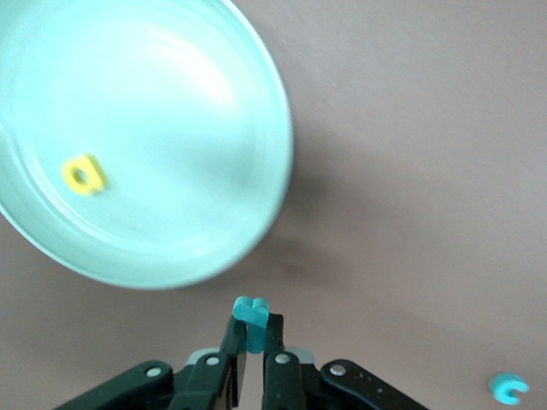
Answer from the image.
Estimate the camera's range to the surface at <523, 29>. 18.9 centimeters.
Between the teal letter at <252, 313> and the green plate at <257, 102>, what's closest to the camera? The teal letter.
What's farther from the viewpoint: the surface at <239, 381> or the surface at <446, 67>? The surface at <446, 67>.
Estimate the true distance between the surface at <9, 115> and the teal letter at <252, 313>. 19.9 centimeters.
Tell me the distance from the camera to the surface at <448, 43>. 19.3 centimeters.
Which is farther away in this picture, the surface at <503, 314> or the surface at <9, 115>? The surface at <503, 314>.
